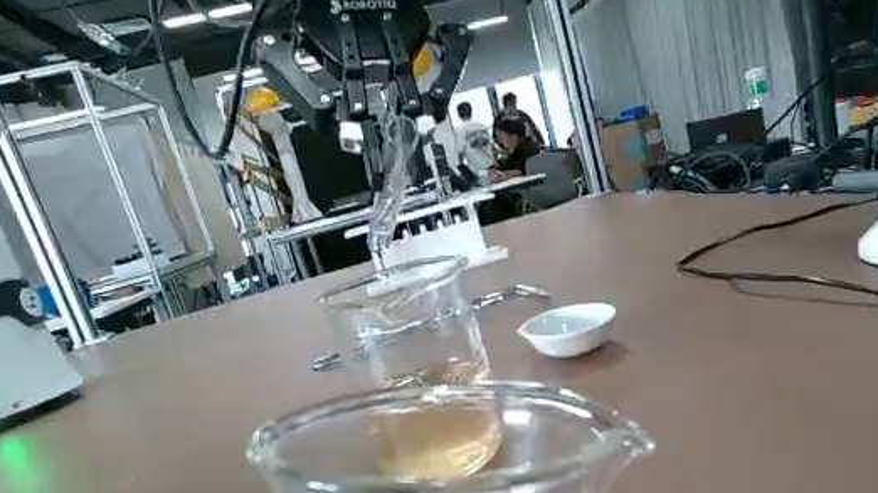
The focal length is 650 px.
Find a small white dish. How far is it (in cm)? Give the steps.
Location: (565, 332)
Edge pixels: (529, 341), (613, 321)
Span in pixels = sqrt((613 - 529)^2 + (341 - 321)^2) = 86 px
True span: about 5.7 cm
Depth = focal length * true span / span in pixels = 650 * 5.7 / 86 = 43.1 cm
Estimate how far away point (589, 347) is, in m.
0.436
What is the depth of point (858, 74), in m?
1.127
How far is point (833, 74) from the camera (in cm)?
112.5
